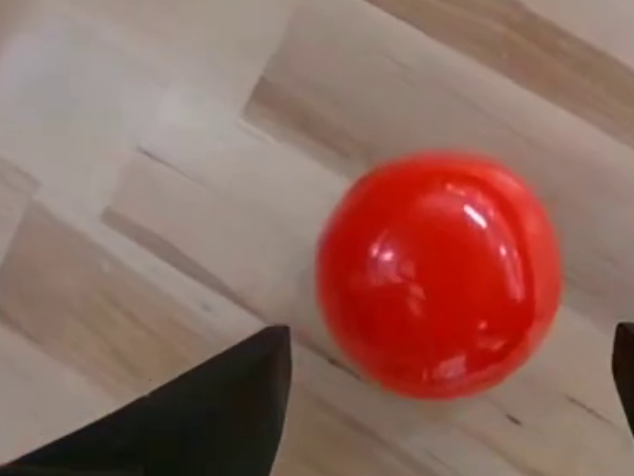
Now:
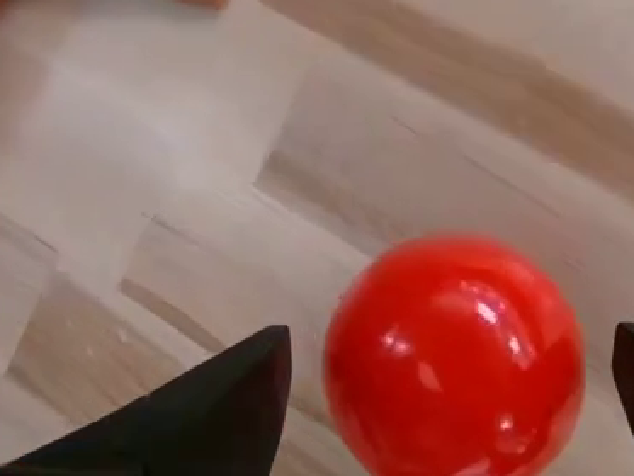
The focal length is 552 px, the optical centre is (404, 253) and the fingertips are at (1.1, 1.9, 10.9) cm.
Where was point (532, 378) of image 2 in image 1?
[516, 279]
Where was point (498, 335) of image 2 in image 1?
[487, 237]
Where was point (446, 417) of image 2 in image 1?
[433, 315]
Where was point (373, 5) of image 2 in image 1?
out of view
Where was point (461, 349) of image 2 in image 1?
[450, 251]
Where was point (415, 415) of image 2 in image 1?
[405, 314]
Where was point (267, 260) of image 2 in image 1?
[254, 190]
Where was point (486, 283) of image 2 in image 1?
[476, 188]
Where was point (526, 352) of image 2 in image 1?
[511, 256]
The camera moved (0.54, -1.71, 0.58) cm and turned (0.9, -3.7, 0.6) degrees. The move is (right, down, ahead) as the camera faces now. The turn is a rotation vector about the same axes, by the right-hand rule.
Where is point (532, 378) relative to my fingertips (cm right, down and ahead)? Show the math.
Same point in image 1: (516, 279)
Lens distortion: small
Corrected for the turn = (516, 279) rotated by (-0.9, 3.7, -0.6) degrees = (554, 287)
Shift in y = 287 - 378 = -91 px
Pixels from centre = 287 - 253 = 34 px
Depth = (focal length × move down - pixels from centre × move ahead) / shift = (552 × (-1.71) - 34 × 0.58) / (-91) = (-943.92 - 19.72) / (-91) = -963.64 / (-91) = 10.6 cm
Right of the camera = (x - centre x) × depth / focal length = (532 - 404) × 10.6 / 552 = 2.5 cm
Down from the camera = (y - centre y) × depth / focal length = (378 - 253) × 10.6 / 552 = 2.4 cm
From the fingertips = (right, down, depth) - fingertips = (2.5, 2.4, 10.6) - (1.1, 1.9, 10.9) = (1.4, 0.5, -0.3) cm
Would the fingertips close on that exact spot? yes
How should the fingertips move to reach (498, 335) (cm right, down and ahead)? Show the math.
Same point in image 1: (487, 237)
Lens distortion: small
Corrected for the turn = (487, 237) rotated by (-0.9, 3.7, -0.6) degrees = (524, 244)
Shift in y = 244 - 335 = -91 px
Pixels from centre = 244 - 253 = -9 px
Depth = (focal length × move down - pixels from centre × move ahead) / shift = (552 × (-1.71) - (-9) × 0.58) / (-91) = (-943.92 - (-5.22)) / (-91) = -938.7 / (-91) = 10.3 cm
Right of the camera = (x - centre x) × depth / focal length = (498 - 404) × 10.3 / 552 = 1.8 cm
Down from the camera = (y - centre y) × depth / focal length = (335 - 253) × 10.3 / 552 = 1.5 cm
From the fingertips = (right, down, depth) - fingertips = (1.8, 1.5, 10.3) - (1.1, 1.9, 10.9) = (0.7, -0.4, -0.6) cm
Would the fingertips close on that exact spot? yes
